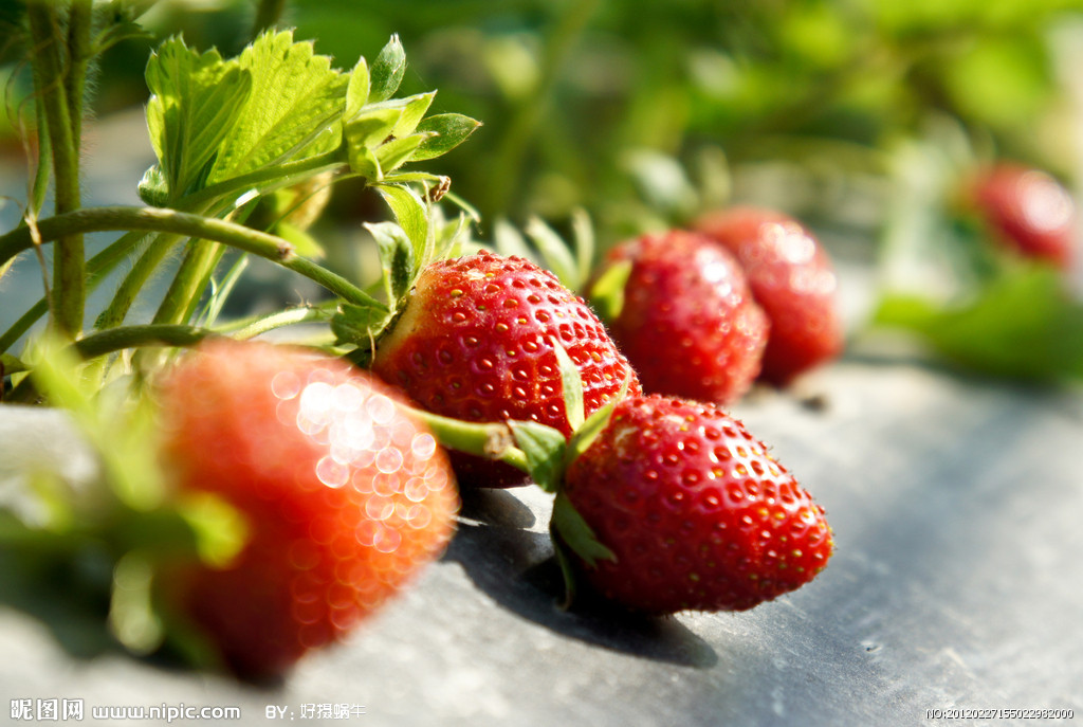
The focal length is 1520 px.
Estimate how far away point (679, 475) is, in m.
0.20
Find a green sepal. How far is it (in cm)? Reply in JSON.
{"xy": [570, 387], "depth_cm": 20.8}
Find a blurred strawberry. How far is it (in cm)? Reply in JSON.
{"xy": [299, 496], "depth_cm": 16.8}
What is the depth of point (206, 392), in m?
0.17
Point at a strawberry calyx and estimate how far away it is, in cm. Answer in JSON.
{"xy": [543, 462], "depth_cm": 20.4}
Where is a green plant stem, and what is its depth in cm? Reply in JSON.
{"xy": [265, 179], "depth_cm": 20.3}
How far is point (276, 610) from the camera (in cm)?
16.8
